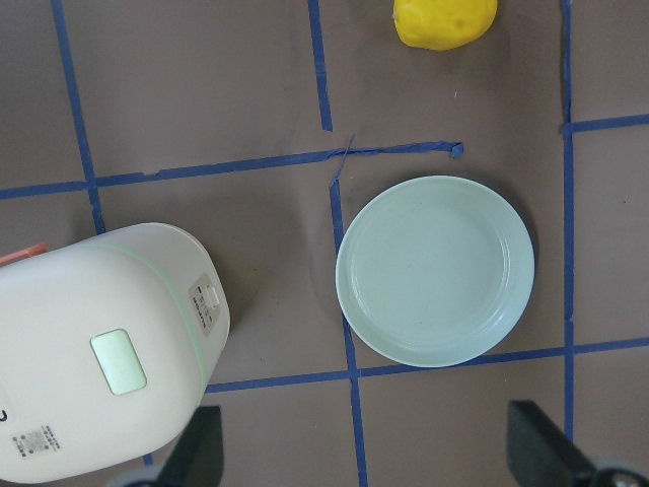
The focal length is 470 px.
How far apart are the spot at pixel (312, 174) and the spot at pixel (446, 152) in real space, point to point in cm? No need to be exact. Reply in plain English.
A string stretched from the spot at pixel (312, 174) to the spot at pixel (446, 152) would measure 14 cm.
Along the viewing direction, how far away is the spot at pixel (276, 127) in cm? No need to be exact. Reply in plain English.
The camera sees the spot at pixel (276, 127) at a depth of 46 cm.
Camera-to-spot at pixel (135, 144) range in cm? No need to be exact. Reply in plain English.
The picture puts the spot at pixel (135, 144) at a depth of 47 cm.
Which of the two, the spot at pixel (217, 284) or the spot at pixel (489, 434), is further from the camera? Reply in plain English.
Between the spot at pixel (217, 284) and the spot at pixel (489, 434), the greater distance from the camera belongs to the spot at pixel (489, 434).
